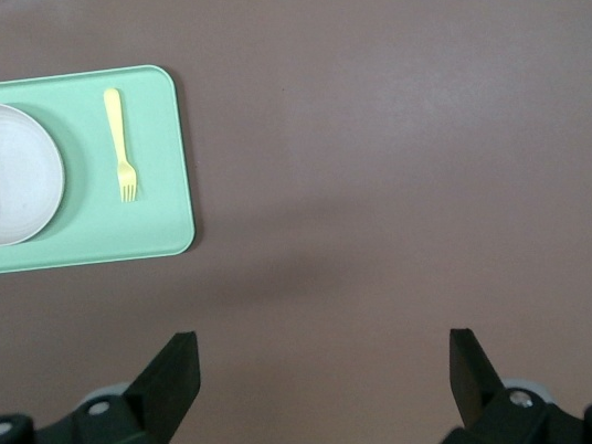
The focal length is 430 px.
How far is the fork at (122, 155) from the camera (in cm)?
59.6
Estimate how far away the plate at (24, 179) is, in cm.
59.3
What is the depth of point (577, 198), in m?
0.588
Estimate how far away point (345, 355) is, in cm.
61.2
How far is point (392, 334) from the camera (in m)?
0.608
